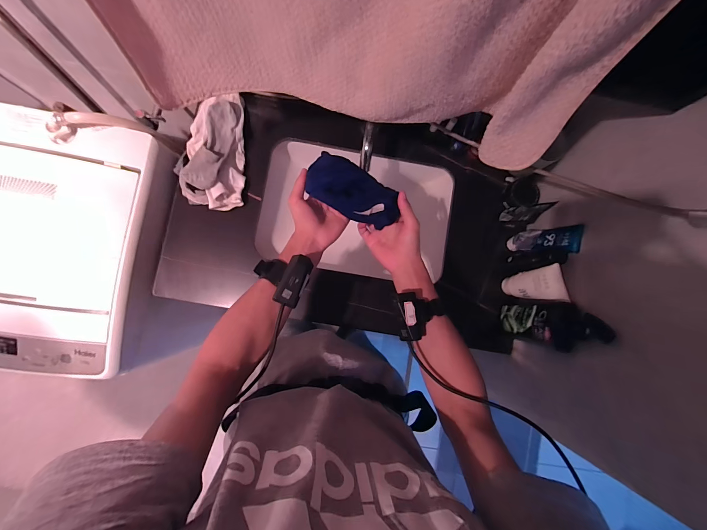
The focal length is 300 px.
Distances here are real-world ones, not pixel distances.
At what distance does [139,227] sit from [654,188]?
87.8 cm

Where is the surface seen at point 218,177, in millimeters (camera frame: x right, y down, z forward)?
(-277, -179, 607)

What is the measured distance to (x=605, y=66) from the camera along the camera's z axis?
26.7 centimetres

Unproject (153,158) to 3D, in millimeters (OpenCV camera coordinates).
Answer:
(-403, -215, 599)

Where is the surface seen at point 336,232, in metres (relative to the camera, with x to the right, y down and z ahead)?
(-0.028, -0.053, 0.488)

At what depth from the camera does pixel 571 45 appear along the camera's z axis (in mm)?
241

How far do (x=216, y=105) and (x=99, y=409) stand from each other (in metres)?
1.605

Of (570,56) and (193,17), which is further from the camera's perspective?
(193,17)

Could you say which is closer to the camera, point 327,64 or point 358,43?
point 358,43

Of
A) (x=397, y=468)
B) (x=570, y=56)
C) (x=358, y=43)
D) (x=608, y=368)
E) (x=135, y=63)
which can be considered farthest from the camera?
(x=608, y=368)

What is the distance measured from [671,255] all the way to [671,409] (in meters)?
0.188

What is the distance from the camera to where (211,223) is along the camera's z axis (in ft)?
2.162

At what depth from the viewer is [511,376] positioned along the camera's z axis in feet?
2.183

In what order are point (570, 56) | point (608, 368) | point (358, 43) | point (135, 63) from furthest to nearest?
1. point (608, 368)
2. point (135, 63)
3. point (358, 43)
4. point (570, 56)

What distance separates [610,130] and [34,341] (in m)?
1.119

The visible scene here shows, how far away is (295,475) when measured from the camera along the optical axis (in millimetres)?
248

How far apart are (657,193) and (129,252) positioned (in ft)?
2.927

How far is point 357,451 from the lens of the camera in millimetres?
307

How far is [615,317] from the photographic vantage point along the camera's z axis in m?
0.444

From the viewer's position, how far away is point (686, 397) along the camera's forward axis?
1.083 ft

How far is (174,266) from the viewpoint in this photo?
64.5 centimetres

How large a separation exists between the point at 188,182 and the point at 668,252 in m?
0.782

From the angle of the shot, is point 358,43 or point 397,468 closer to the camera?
point 397,468
